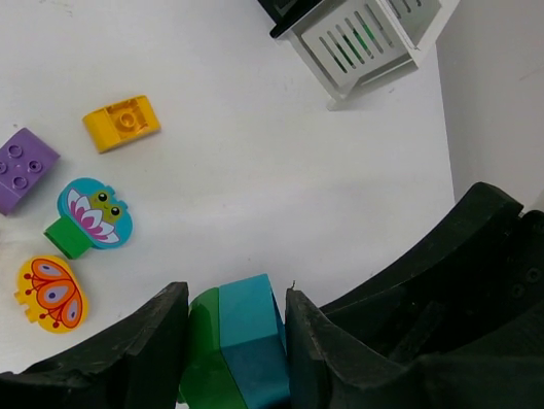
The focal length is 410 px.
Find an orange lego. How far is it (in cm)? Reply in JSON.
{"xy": [127, 121], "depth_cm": 35.7}
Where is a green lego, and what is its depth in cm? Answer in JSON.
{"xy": [209, 390], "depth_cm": 13.4}
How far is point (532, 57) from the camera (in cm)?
57.1
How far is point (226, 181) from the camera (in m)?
0.423
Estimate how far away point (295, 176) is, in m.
0.473
